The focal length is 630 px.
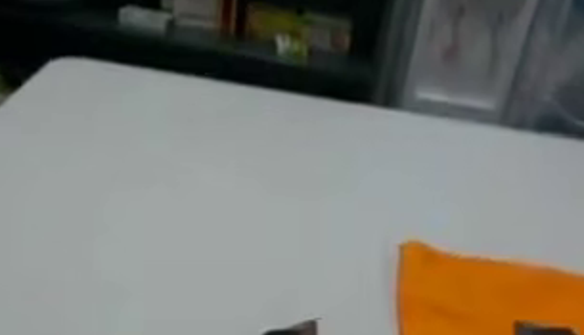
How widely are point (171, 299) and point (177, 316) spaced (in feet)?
0.05

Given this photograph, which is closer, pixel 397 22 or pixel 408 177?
pixel 408 177

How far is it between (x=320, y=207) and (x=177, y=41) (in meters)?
1.37

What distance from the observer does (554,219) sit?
0.54 m

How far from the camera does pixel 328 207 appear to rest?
0.51m

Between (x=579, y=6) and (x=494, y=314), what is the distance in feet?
5.41

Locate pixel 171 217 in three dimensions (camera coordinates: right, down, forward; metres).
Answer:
(-0.085, 0.036, 0.474)

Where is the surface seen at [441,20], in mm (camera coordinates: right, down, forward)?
(390, -383, 1607)

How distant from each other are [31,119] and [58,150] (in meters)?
0.06

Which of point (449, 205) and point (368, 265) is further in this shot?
point (449, 205)

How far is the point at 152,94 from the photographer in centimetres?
65.1

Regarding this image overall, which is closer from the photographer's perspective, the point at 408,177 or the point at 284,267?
the point at 284,267

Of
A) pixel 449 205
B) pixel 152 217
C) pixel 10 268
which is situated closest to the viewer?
pixel 10 268

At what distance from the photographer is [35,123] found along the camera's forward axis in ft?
1.87

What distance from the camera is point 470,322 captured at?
401mm

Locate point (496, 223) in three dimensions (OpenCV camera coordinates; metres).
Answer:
(0.176, 0.048, 0.522)

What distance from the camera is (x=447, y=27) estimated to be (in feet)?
5.32

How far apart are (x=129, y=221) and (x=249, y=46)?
4.643 ft

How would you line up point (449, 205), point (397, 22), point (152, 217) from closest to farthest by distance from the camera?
point (152, 217)
point (449, 205)
point (397, 22)

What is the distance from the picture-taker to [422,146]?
0.63 m

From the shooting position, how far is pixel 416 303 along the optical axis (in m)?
0.41

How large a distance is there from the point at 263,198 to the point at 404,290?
144 millimetres

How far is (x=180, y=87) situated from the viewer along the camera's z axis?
2.229ft
